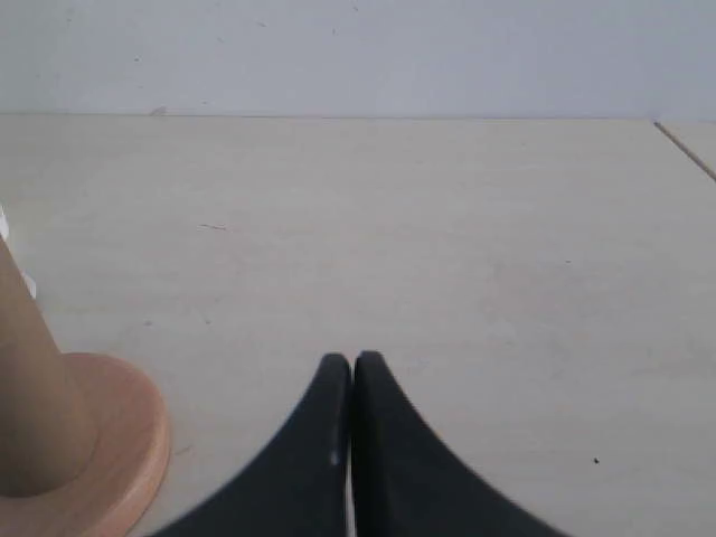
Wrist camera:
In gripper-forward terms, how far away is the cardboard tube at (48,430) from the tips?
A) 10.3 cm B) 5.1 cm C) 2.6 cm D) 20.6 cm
A
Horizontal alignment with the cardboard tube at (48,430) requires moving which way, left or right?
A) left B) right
A
